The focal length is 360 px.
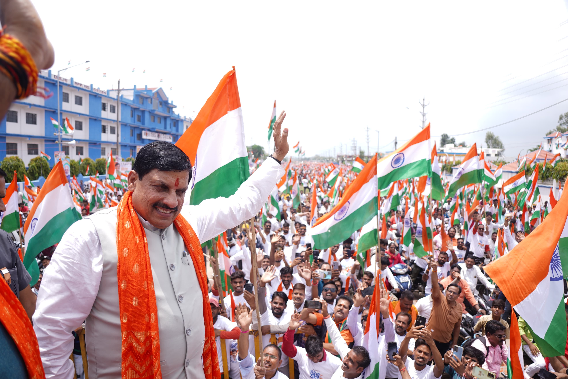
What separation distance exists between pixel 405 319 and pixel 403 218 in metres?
6.81

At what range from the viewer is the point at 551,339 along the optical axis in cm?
320

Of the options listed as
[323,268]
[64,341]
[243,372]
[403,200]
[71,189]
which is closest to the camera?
[64,341]

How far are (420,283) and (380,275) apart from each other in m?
2.11

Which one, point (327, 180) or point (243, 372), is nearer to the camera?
point (243, 372)

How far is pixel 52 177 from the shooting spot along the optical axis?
5.07 metres

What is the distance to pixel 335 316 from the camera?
4742 millimetres

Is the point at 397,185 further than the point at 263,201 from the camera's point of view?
Yes

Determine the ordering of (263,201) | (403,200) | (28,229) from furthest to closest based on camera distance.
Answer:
(403,200) → (28,229) → (263,201)

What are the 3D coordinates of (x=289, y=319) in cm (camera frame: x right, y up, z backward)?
(7, -165, -451)

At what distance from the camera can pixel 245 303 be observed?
17.3 ft

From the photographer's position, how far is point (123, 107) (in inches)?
1635

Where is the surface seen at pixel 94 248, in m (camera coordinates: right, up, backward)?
(-0.76, -0.24, -1.42)

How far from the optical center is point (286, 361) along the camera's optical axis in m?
4.13

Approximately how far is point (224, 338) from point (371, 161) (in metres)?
2.94

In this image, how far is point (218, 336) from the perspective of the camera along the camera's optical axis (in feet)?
12.2

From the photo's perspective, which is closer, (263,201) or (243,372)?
(263,201)

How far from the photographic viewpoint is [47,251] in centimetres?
779

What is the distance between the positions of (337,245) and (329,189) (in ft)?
36.8

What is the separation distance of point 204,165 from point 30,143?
32.7 meters

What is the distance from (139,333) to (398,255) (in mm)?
7237

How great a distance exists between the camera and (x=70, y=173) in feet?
55.5

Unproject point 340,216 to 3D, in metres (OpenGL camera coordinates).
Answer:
(0.81, -0.38, -5.09)
